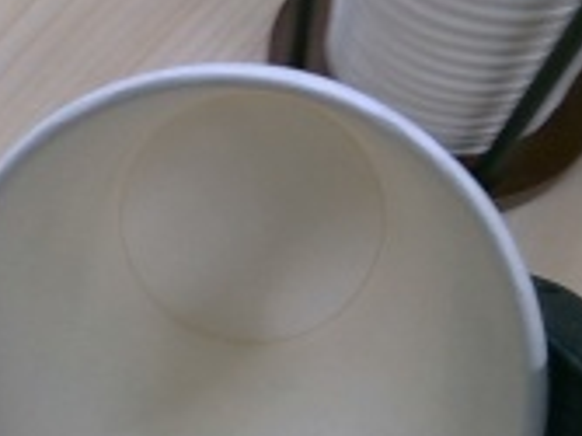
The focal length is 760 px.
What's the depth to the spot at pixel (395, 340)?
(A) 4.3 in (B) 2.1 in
A
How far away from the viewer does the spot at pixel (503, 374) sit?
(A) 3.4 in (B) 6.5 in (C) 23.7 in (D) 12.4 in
A
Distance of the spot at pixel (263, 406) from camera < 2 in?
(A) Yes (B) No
B
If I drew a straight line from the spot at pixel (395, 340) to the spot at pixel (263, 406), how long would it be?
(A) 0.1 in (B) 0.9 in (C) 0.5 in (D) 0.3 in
B
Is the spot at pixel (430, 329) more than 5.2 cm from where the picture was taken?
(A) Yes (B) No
A
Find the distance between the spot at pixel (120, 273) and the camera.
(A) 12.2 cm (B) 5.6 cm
A
